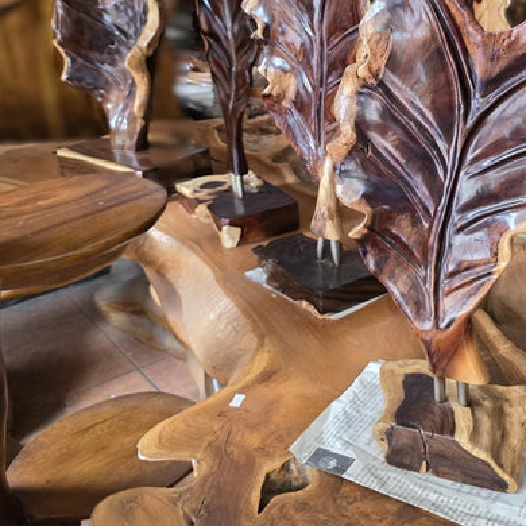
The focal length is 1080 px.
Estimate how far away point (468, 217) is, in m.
0.905
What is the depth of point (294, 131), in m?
1.291
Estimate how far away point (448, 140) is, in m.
0.896
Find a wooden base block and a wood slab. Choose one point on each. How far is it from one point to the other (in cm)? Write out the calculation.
Wooden base block: pixel (459, 428), depth ~ 96.4 cm
Wood slab: pixel (93, 457), depth ~ 125.8 cm
Offset in the image plane ~ 41.2 cm
Depth offset = 125.8 - 96.4 = 29.4 cm
Distance = sqrt(offset in the image plane**2 + depth offset**2) = sqrt(41.2**2 + 29.4**2) = 50.6 cm
